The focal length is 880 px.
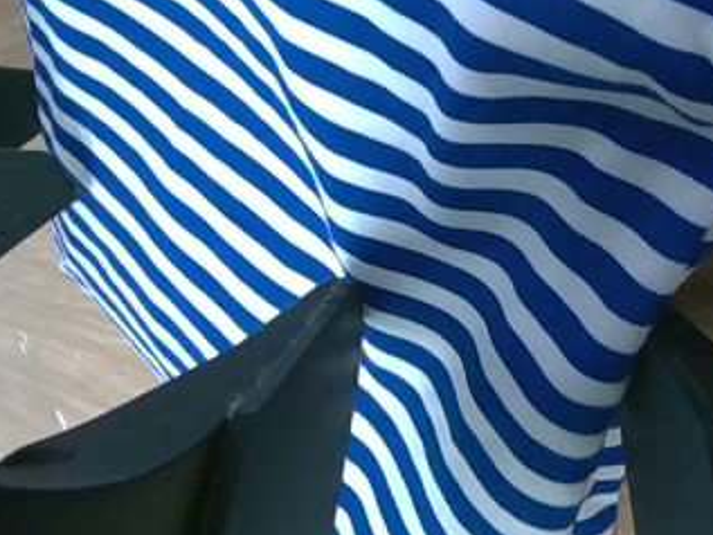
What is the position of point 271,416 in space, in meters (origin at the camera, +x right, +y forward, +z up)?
(-0.008, 0.094, -0.015)

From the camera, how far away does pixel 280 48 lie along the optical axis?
0.15 m

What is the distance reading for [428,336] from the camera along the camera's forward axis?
147mm

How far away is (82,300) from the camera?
0.37 m

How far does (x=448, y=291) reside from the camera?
139 millimetres

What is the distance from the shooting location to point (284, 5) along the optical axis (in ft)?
0.46

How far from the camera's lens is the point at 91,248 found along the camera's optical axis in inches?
10.22

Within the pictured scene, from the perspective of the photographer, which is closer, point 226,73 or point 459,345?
point 459,345

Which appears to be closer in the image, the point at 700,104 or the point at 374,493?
the point at 700,104

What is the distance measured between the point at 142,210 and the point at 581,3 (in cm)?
15.3

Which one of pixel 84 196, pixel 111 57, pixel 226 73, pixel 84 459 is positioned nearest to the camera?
pixel 84 459

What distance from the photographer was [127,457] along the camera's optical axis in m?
0.08

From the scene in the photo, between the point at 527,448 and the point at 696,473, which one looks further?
the point at 527,448

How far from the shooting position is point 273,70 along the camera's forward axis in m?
0.16

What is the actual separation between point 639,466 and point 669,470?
0.02 meters

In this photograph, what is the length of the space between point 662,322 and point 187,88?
0.385 ft

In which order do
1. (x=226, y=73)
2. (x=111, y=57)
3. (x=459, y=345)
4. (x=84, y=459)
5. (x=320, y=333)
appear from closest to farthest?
(x=84, y=459) < (x=320, y=333) < (x=459, y=345) < (x=226, y=73) < (x=111, y=57)

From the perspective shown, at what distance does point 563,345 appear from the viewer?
12.1 centimetres

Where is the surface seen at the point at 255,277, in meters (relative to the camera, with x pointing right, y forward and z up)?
(-0.022, 0.201, -0.002)

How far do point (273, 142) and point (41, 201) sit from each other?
6.7cm

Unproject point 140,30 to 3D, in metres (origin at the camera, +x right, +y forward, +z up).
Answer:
(-0.046, 0.195, 0.051)
